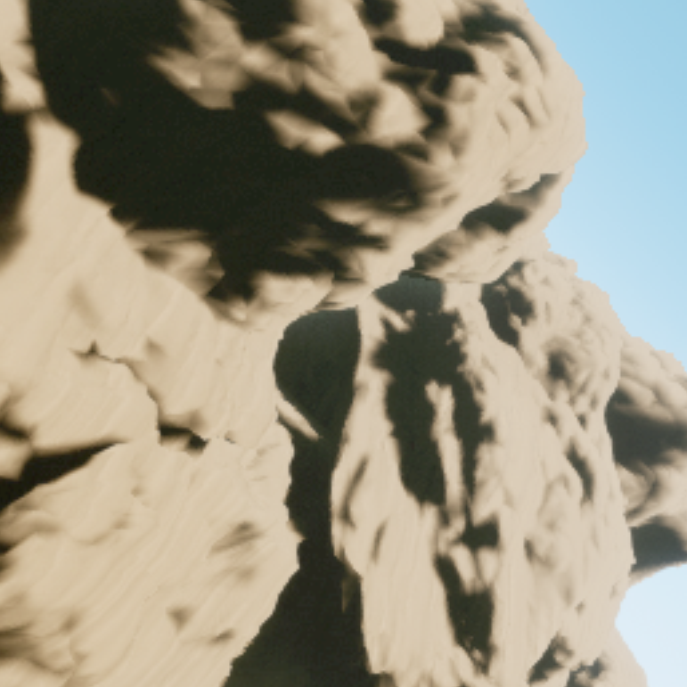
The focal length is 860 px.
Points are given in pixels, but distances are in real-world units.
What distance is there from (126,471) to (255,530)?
7147 millimetres

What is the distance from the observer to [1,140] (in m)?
25.6

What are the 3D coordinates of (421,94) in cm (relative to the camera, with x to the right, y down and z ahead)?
(285, -874, 2961)

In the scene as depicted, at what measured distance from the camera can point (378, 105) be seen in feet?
93.1

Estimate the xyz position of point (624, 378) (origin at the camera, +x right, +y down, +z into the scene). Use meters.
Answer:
(24.50, 2.97, 71.14)

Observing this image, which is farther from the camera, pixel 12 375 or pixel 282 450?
pixel 282 450

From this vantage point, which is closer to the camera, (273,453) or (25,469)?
(25,469)

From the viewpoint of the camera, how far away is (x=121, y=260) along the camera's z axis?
2776cm

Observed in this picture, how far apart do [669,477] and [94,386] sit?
57060mm

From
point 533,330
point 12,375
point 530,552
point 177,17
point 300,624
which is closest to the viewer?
point 12,375

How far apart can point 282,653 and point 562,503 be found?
64.7 feet

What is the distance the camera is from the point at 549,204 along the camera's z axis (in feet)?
129

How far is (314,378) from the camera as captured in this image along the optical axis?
169ft

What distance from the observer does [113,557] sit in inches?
1008

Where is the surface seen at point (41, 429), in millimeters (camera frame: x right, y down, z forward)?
(-7717, 2200, 24682)

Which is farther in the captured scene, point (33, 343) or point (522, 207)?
point (522, 207)

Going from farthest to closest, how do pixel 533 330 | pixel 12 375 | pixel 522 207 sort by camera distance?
pixel 533 330 → pixel 522 207 → pixel 12 375

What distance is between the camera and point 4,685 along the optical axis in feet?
87.2

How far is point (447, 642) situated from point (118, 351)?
82.4 ft

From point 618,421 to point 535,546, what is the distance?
84.0ft

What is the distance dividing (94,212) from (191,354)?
16.8 feet

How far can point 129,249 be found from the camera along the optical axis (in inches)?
1107

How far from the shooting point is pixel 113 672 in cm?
2848
